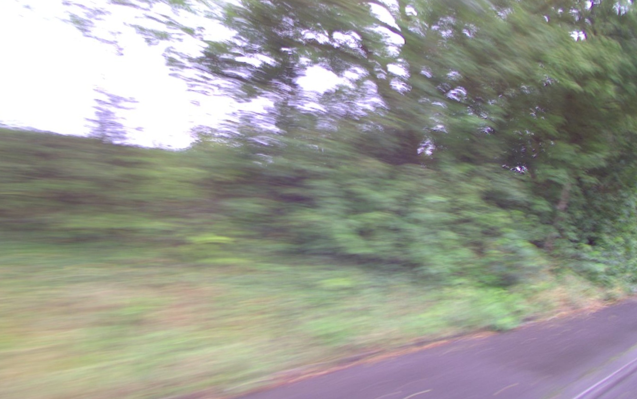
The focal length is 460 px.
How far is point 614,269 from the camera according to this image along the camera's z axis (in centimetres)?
1054

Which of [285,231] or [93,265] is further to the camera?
[285,231]

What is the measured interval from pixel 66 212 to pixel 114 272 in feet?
3.03

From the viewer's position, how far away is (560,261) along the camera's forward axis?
10.4m

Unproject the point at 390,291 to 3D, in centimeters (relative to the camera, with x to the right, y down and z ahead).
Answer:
(97, 120, 621)

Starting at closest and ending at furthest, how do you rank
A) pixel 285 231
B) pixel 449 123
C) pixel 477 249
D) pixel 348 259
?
pixel 285 231
pixel 348 259
pixel 449 123
pixel 477 249

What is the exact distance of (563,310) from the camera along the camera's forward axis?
24.7ft

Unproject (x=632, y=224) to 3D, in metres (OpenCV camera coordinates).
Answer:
(8.67, 0.68, 12.94)

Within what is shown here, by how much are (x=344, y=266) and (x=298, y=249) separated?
0.64 meters

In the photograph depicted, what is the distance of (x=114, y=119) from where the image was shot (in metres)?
4.55

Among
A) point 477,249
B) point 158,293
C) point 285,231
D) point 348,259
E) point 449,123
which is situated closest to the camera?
point 158,293

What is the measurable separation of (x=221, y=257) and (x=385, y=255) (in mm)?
2257

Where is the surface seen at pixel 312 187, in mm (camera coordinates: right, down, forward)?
(-79, -147, 5859)

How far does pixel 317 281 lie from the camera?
551 centimetres

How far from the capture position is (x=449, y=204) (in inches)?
286

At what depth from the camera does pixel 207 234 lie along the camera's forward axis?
5353mm

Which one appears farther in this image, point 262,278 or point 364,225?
point 364,225

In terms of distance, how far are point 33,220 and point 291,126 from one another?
10.4ft

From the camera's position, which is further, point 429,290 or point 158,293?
point 429,290

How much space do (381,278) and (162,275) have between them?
288 centimetres

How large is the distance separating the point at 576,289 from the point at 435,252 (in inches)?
144

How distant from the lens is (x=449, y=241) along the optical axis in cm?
708

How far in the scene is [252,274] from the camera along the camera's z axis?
5307 millimetres
